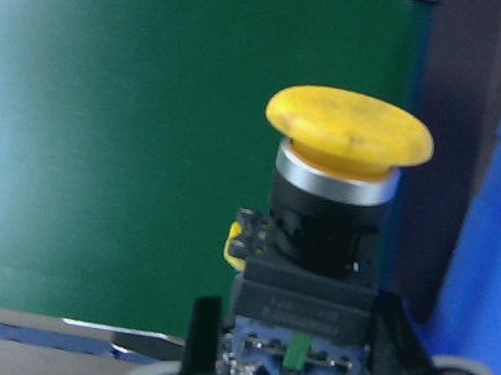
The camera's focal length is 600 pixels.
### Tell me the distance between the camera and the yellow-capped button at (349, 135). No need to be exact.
about 14 cm

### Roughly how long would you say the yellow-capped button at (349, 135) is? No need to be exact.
about 4 cm

